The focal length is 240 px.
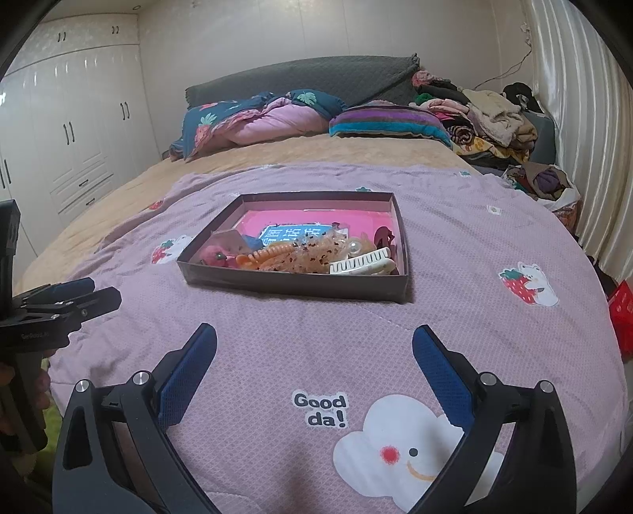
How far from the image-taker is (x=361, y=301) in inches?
10.46

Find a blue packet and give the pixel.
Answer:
(295, 232)

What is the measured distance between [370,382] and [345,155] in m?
0.79

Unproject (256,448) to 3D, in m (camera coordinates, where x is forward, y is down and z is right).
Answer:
(0.146, 0.151, -0.046)

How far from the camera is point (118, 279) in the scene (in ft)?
1.14

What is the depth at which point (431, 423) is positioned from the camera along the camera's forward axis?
0.481ft

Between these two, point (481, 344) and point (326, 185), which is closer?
point (481, 344)

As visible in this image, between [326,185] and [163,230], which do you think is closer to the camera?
[163,230]

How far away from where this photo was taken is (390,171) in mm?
605

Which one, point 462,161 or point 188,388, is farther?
point 462,161

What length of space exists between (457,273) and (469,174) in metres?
0.46

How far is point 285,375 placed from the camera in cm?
20.2

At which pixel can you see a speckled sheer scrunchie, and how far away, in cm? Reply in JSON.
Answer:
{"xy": [313, 255], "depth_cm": 28.9}

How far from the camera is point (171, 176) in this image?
1.01 m

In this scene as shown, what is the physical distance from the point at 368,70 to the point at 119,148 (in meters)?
2.55

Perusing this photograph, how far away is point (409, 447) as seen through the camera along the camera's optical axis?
135mm

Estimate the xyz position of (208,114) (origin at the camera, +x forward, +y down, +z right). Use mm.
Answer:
(1162, -869, -634)

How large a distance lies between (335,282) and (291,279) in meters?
0.05

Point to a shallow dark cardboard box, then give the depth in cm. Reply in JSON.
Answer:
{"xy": [293, 284], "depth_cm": 27.3}

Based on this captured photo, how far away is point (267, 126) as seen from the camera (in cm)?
119.8

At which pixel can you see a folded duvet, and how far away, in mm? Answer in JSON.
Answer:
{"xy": [257, 119], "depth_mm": 1200}
